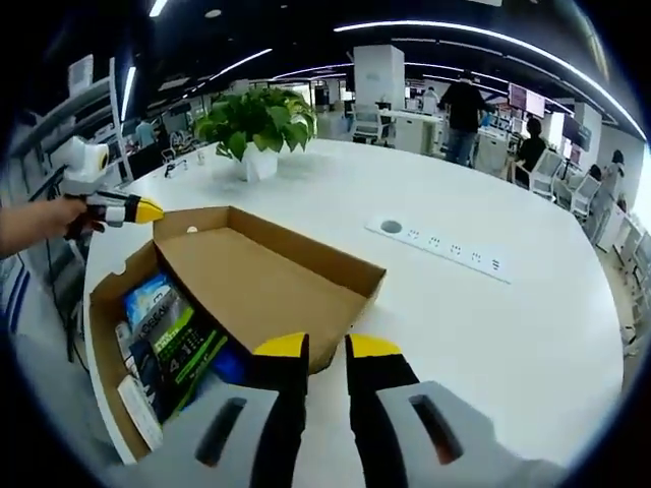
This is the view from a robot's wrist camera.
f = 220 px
Taking the surface at 465,346 as the reference, the surface at 326,232 is farther away by 0.196 meters.
The surface at 162,243 appears at a camera distance of 0.252 meters.
From the lens, the surface at 416,120 is about 2.394 meters away.
